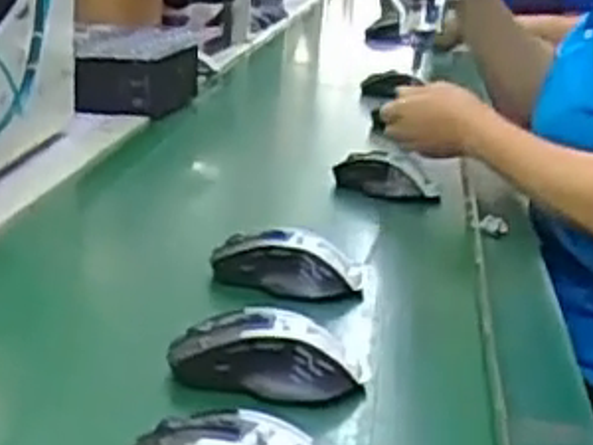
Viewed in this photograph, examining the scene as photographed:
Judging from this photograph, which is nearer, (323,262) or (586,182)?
(323,262)

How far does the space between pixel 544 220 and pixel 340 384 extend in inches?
16.67

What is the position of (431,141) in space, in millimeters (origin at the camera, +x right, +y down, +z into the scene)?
(135, -81, 1135)

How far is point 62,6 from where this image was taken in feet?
4.154

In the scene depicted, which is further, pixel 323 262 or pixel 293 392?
pixel 323 262

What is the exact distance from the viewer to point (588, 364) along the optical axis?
41.40 inches

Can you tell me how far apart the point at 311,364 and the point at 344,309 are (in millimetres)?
176

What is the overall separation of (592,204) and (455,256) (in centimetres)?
18.4

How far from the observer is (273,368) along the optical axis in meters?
0.642

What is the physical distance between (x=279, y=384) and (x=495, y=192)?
60.9 centimetres

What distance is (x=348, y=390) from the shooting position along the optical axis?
0.655 m

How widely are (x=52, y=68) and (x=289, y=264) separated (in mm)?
565

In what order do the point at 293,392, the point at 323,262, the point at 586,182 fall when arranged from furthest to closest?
the point at 586,182 > the point at 323,262 > the point at 293,392

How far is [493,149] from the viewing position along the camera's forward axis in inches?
43.47

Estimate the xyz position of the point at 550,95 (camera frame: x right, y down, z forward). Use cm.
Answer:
(24.5, -12.2, 111.2)

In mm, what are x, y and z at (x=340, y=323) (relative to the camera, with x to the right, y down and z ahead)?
(32, 72, 804)

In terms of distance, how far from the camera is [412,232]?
1123 millimetres

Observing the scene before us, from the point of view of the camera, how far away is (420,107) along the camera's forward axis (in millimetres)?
1095

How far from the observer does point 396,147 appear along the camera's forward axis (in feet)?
3.773

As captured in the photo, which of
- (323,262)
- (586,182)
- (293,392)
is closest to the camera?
(293,392)

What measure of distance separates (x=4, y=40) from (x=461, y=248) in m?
0.513

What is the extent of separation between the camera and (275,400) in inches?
25.27
